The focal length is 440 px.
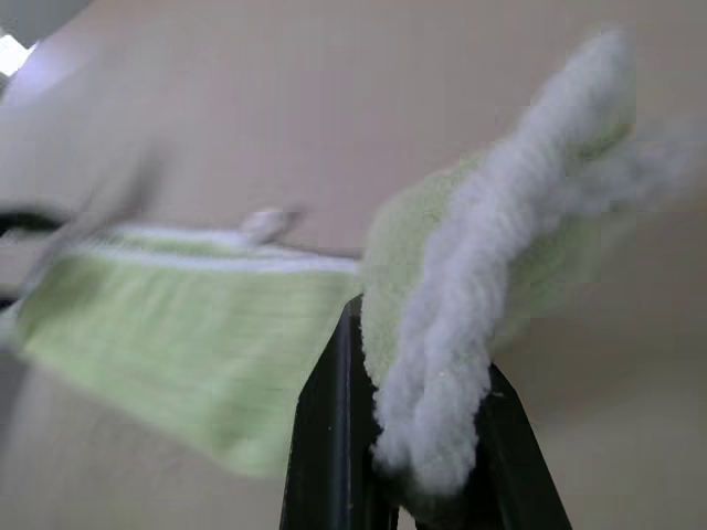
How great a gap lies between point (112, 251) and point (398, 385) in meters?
0.366

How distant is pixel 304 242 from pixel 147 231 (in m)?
0.166

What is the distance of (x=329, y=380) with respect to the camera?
0.209ft

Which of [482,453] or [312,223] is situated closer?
[482,453]

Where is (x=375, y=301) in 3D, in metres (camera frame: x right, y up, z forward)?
(0.004, -0.006, 0.072)

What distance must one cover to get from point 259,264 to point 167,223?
119 mm

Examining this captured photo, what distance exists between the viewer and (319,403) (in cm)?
6.2

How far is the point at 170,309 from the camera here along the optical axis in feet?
0.966

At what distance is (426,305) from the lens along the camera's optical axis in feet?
0.208

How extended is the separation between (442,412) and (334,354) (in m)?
0.018

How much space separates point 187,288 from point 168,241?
0.057 meters

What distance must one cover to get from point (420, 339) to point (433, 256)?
13mm

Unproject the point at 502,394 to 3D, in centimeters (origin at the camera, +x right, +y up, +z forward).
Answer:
(2.2, -1.8, 6.2)

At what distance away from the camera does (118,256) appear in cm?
35.4

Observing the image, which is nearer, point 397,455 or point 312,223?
point 397,455

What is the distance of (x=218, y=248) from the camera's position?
0.295m

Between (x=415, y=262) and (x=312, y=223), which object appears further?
(x=312, y=223)

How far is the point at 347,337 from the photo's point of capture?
0.068 meters

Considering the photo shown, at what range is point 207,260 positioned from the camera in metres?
0.295

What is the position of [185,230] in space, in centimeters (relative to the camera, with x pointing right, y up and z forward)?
(-12.2, 2.6, 32.5)

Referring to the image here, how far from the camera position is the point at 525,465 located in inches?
2.18
